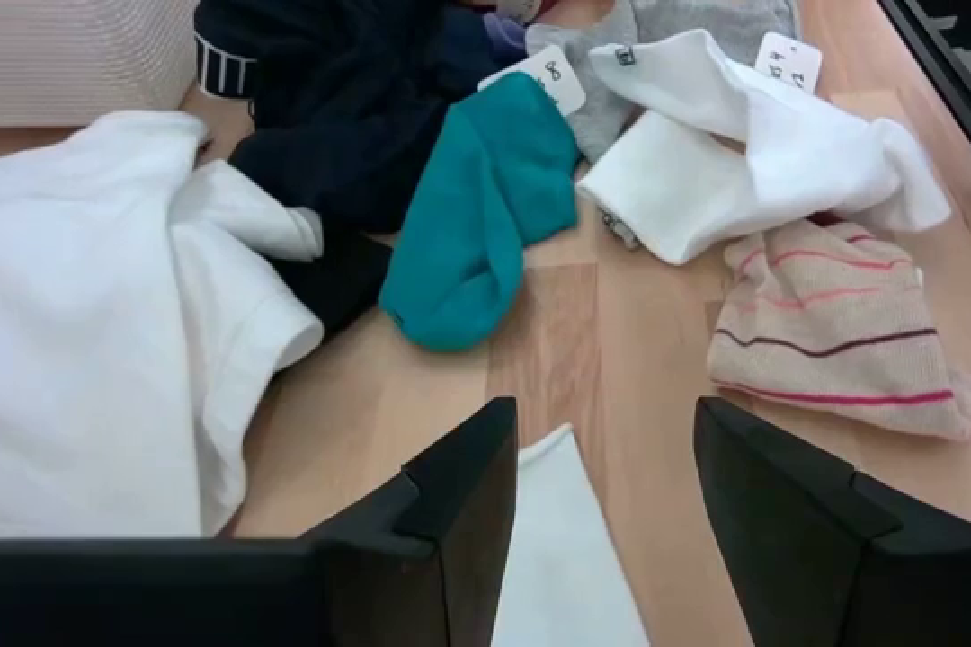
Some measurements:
(1) Would a person facing the camera see the beige striped sock at <833, 333> to the right of the teal sock at <473, 214>? Format: JSON
Solution: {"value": "no"}
(2) If the camera were level and pointing due north, would the beige striped sock at <833, 333> be toward the east or west? Format: JSON
Solution: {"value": "east"}
(3) Assuming grippers parked at each side edge of the image and the closer one picks things up, will the right gripper pick up the large white garment at <94, 324>? Format: JSON
Solution: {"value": "no"}
